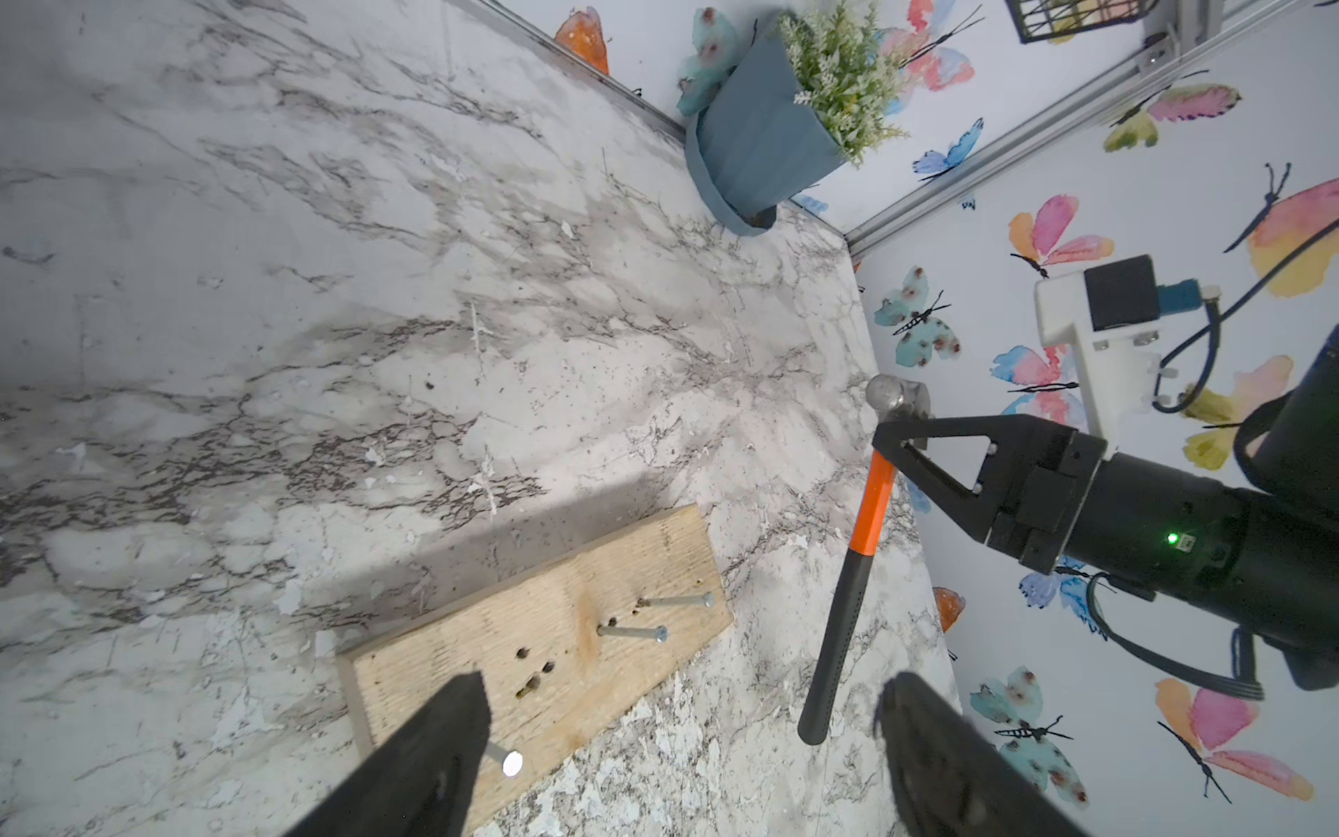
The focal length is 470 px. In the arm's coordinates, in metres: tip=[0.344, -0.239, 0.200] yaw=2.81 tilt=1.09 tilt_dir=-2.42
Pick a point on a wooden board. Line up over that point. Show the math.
Wooden board: pixel (541, 612)
Where the gripper would land: (432, 668)
Offset right in the image ≈ 0.046 m
Offset up in the image ≈ 0.022 m
Image right, in the arm's axes = (cos(yaw), sin(yaw)) = (cos(2.81), sin(2.81)) = (-0.946, 0.326)
Image up, in the arm's axes = (-sin(yaw), cos(yaw)) = (-0.326, -0.946)
Move = offset right · image right + offset up · image up = 0.046 · (-0.946, 0.326) + 0.022 · (-0.326, -0.946) = (-0.051, -0.006) m
Target = tip + move = (0.344, -0.239) + (-0.051, -0.006) = (0.293, -0.245) m
Length of the move = √((-0.051)² + (-0.006)²) = 0.051 m
Lined up already (within 0.02 m)? 0.051 ≥ 0.02, so no
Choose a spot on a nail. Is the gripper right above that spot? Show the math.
Nail: pixel (704, 600)
Where the gripper would land: (432, 668)
Offset right in the image ≈ 0.128 m
Offset up in the image ≈ 0.029 m
Image right, in the arm's axes = (cos(yaw), sin(yaw)) = (cos(2.81), sin(2.81)) = (-0.946, 0.326)
Image up, in the arm's axes = (-sin(yaw), cos(yaw)) = (-0.326, -0.946)
Move = offset right · image right + offset up · image up = 0.128 · (-0.946, 0.326) + 0.029 · (-0.326, -0.946) = (-0.131, 0.014) m
Target = tip + move = (0.344, -0.239) + (-0.131, 0.014) = (0.213, -0.225) m
Length of the move = √((-0.131)² + 0.014²) = 0.132 m
Lined up (within 0.02 m)? 0.132 ≥ 0.02, so no
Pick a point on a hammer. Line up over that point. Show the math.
Hammer: pixel (899, 399)
Where the gripper would land: (432, 668)
Offset right in the image ≈ 0.183 m
Offset up in the image ≈ 0.126 m
Image right, in the arm's axes = (cos(yaw), sin(yaw)) = (cos(2.81), sin(2.81)) = (-0.946, 0.326)
Image up, in the arm's axes = (-sin(yaw), cos(yaw)) = (-0.326, -0.946)
Move = offset right · image right + offset up · image up = 0.183 · (-0.946, 0.326) + 0.126 · (-0.326, -0.946) = (-0.214, -0.060) m
Target = tip + move = (0.344, -0.239) + (-0.214, -0.060) = (0.130, -0.299) m
Length of the move = √((-0.214)² + (-0.060)²) = 0.222 m
Lined up already (within 0.02 m)? 0.222 ≥ 0.02, so no
